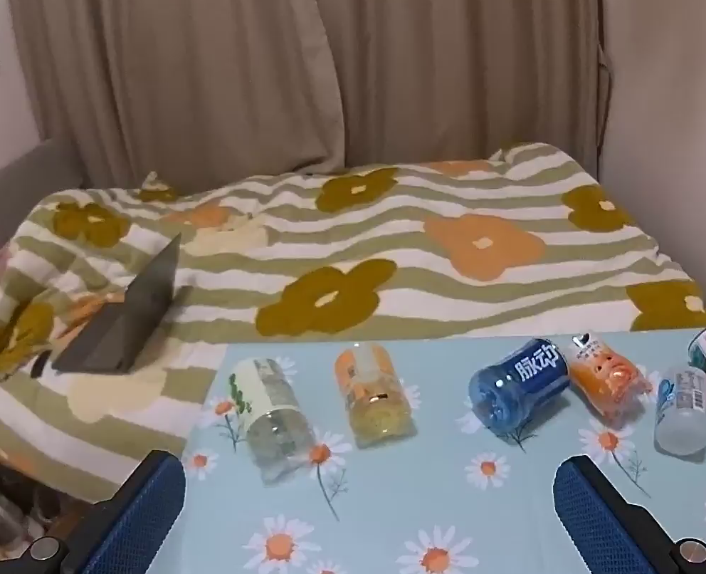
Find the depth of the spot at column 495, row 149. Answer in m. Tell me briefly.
Around 1.602 meters.
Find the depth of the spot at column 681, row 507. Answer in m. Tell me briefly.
Around 0.279 meters.
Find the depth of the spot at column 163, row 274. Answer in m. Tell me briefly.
Around 0.919 meters.
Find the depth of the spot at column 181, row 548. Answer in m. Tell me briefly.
Around 0.323 meters.
